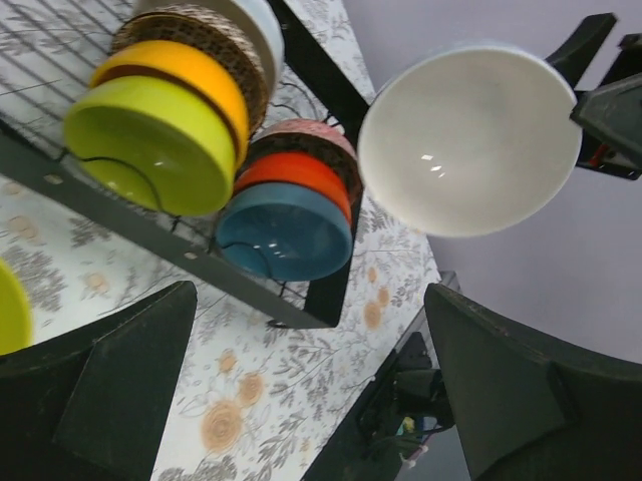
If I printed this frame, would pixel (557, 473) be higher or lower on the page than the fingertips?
Lower

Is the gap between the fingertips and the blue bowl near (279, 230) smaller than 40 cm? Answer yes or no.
Yes

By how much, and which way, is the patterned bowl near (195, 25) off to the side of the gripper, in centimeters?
7.6 to the left

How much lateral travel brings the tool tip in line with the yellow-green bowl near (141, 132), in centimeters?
11.6 to the left

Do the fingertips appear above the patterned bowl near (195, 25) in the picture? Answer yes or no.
No

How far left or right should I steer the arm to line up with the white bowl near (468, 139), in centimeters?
9.5 to the right

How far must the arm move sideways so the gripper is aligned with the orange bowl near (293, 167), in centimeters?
1.5 to the left

